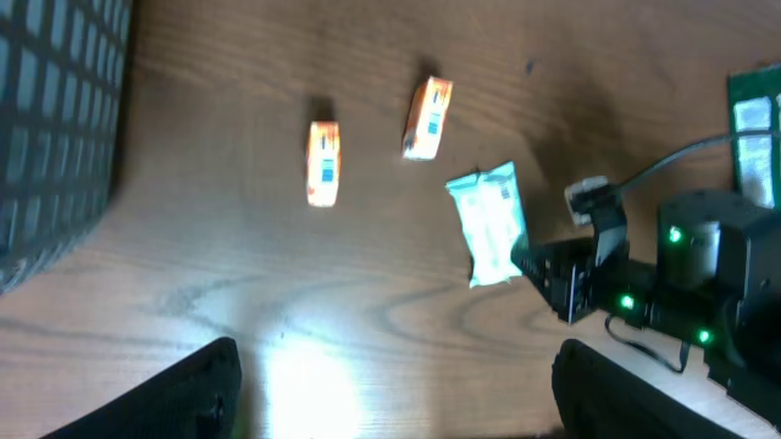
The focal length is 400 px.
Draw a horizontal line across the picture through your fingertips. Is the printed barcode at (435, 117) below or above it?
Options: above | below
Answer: above
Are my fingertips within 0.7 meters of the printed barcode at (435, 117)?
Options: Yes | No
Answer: Yes
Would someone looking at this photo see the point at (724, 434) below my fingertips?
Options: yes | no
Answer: yes
